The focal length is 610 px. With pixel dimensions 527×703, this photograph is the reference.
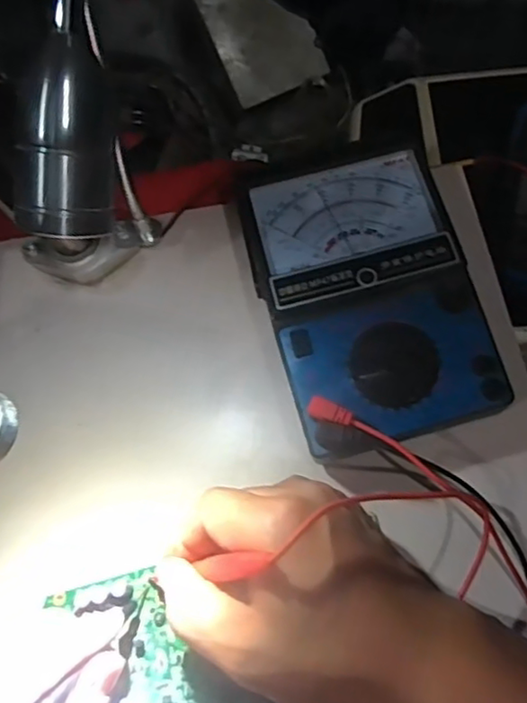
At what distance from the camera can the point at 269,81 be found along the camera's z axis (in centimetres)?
85.6

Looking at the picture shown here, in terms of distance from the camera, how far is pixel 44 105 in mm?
186

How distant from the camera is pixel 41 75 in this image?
18.4 centimetres

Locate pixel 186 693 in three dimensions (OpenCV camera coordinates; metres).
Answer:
(-0.036, 0.163, 0.318)

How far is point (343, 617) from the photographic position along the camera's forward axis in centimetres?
23.5

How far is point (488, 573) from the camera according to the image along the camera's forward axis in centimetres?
31.9

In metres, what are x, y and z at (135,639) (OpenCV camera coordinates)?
(-0.062, 0.141, 0.326)

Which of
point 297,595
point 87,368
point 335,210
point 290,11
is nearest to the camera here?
point 297,595

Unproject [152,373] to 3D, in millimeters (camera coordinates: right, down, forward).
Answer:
(-67, 12, 384)

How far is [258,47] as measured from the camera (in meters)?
0.83

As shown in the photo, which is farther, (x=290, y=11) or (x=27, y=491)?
(x=290, y=11)

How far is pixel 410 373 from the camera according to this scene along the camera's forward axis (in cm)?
31.6

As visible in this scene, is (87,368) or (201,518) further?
(87,368)

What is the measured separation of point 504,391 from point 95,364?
0.784 feet

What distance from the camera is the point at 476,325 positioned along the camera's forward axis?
1.040ft

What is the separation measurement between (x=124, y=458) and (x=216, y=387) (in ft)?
0.22

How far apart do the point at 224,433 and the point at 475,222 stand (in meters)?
0.20

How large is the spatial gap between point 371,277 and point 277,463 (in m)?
0.11

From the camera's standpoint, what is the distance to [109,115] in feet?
0.64

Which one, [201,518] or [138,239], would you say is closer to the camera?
[201,518]

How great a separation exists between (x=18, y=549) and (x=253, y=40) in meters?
0.73

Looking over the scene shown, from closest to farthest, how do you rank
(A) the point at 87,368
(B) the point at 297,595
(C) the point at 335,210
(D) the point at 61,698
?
(B) the point at 297,595
(D) the point at 61,698
(C) the point at 335,210
(A) the point at 87,368

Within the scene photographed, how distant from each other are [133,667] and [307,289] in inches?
8.10
